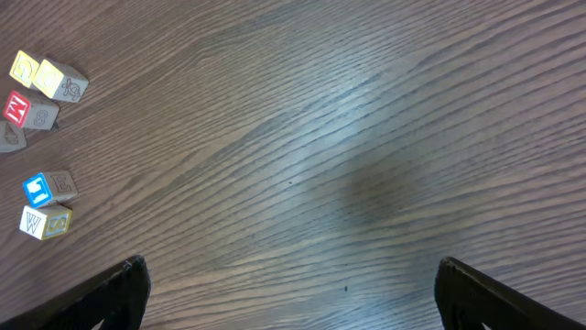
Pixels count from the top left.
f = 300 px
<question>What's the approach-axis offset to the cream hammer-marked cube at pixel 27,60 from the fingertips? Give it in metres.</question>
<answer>It's 0.243 m.</answer>
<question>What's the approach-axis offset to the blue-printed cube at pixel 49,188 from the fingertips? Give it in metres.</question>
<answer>It's 0.194 m.</answer>
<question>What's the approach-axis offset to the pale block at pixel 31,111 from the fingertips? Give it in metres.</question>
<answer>It's 0.230 m.</answer>
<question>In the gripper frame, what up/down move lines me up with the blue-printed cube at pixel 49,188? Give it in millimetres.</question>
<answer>It's 79 mm down.</answer>
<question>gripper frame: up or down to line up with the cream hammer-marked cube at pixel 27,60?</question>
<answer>You'd move up.</answer>
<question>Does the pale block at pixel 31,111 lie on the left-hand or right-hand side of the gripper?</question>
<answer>From what I can see, left.</answer>
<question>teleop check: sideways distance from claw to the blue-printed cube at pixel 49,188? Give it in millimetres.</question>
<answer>252 mm to the left or so.</answer>
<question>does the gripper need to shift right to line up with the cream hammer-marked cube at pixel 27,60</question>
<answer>No.</answer>
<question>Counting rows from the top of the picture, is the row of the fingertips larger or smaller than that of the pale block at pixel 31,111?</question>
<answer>The row number is larger for the fingertips.</answer>
